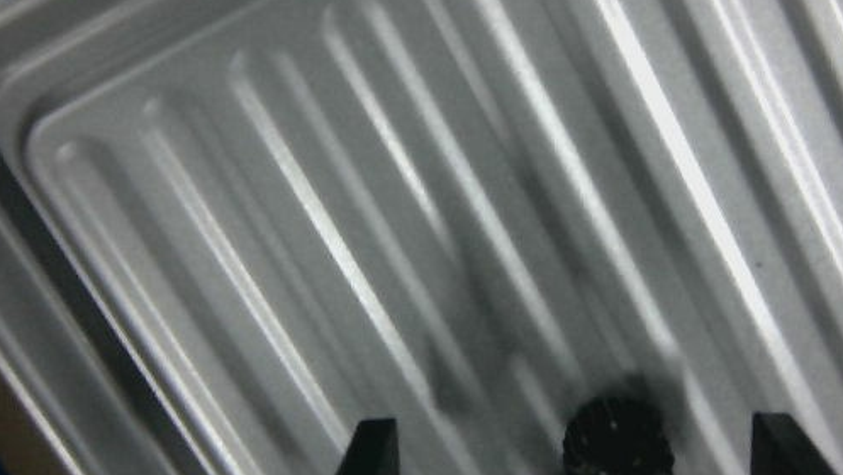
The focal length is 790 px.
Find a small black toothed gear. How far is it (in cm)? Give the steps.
Position in the image: (618, 453)
Edges: (563, 458), (672, 458)
Apparent size = 672 − 563 = 109 px
Real size ≈ 2.2 cm
Depth = focal length × real size ÷ apparent size = 790 × 2.2 ÷ 109 = 15.9 cm
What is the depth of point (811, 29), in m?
0.151
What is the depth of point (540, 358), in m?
0.163
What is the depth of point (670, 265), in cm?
15.9
